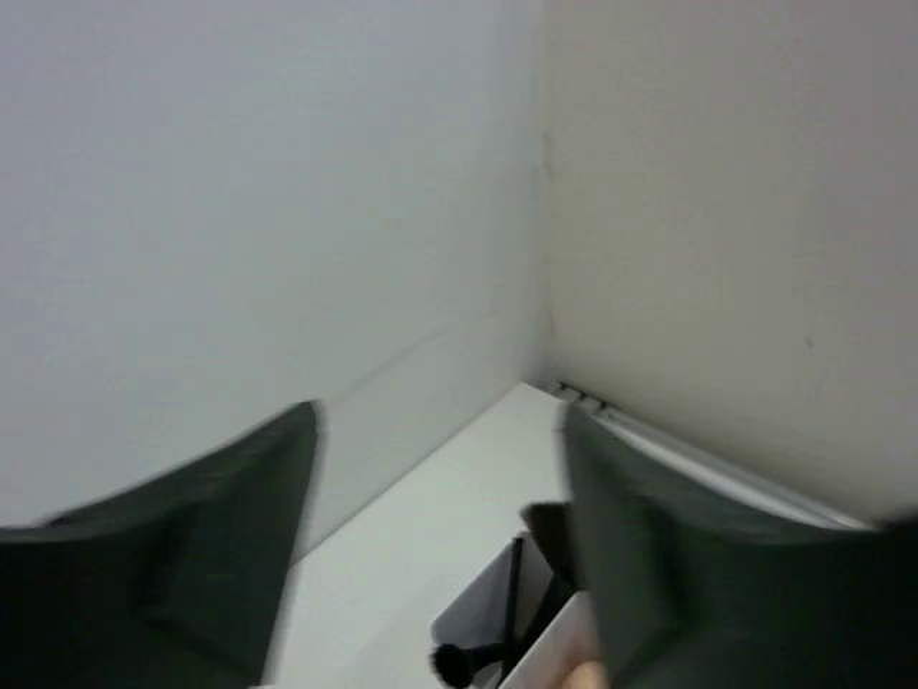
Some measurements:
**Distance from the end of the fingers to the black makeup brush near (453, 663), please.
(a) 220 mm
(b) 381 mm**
a

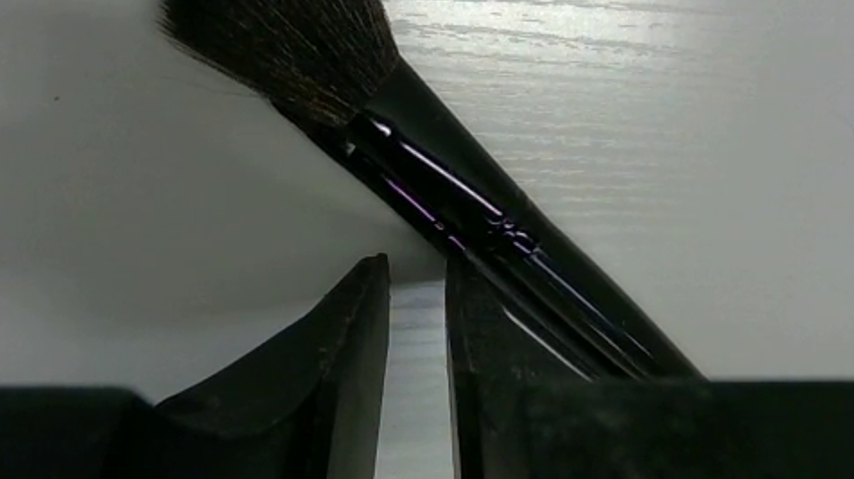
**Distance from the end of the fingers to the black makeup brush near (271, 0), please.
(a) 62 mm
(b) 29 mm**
a

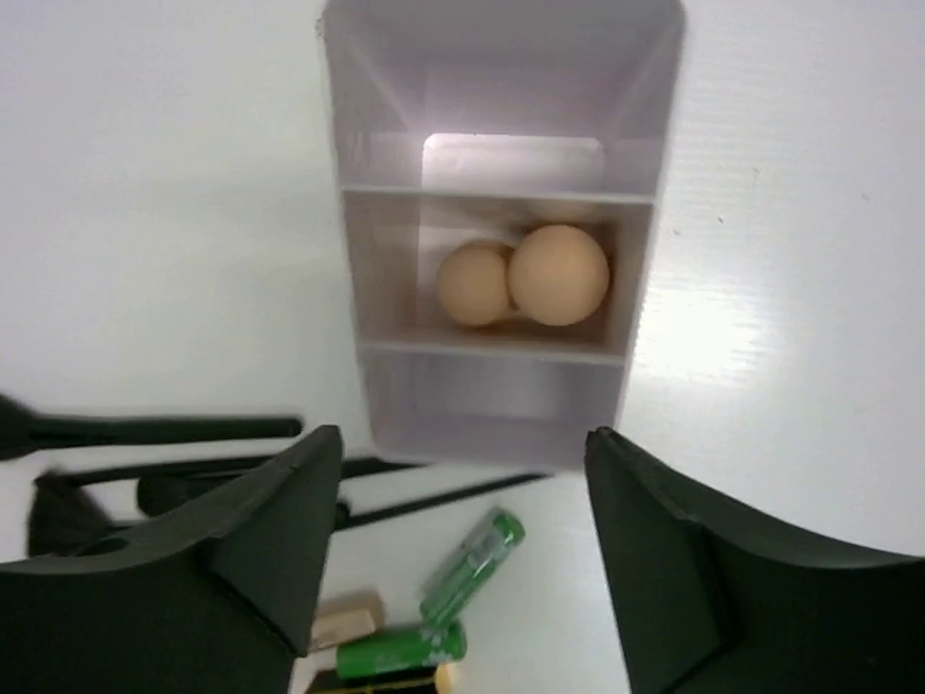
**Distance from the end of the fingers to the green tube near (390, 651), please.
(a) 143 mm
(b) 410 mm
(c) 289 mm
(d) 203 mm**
d

